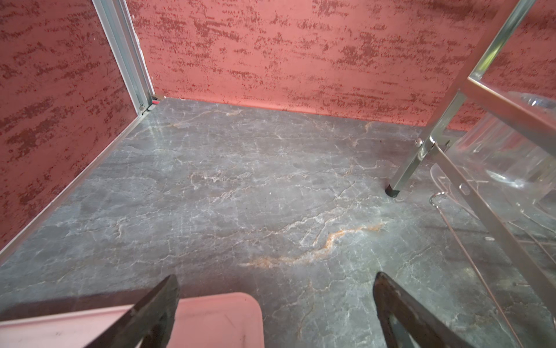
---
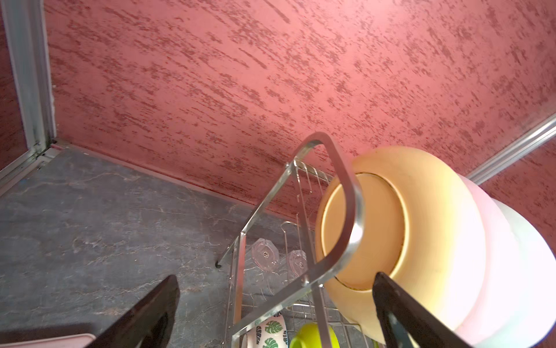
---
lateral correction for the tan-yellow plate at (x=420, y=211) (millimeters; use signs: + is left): -125
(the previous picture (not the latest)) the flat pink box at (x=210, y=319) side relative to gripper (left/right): left
